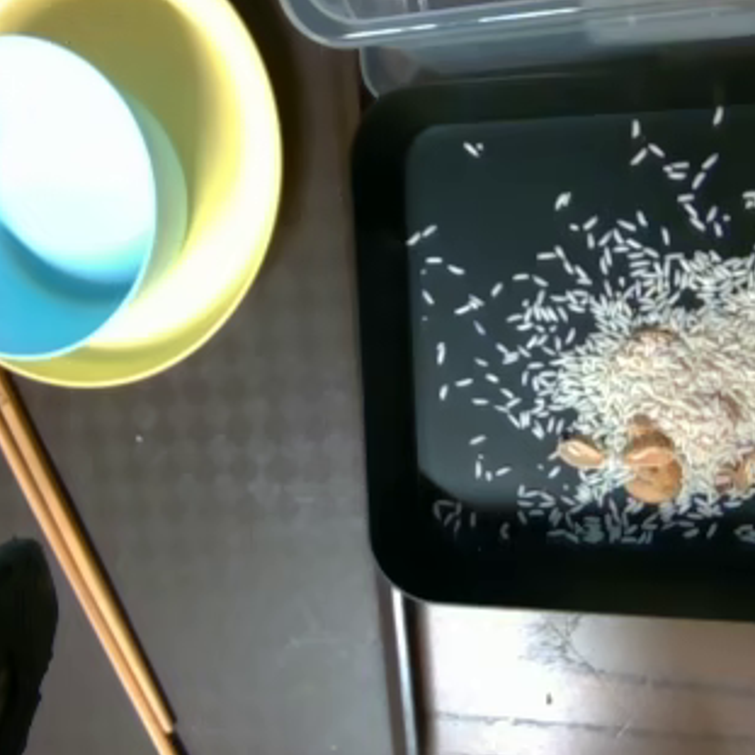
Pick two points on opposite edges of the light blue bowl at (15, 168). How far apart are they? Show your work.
True size ≈ 12.5 cm
Edge pixels: (18, 37), (18, 358)
Size in pixels = 358 - 37 = 321 px
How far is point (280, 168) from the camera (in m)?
0.31
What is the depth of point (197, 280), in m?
0.33
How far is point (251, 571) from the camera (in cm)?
34.6
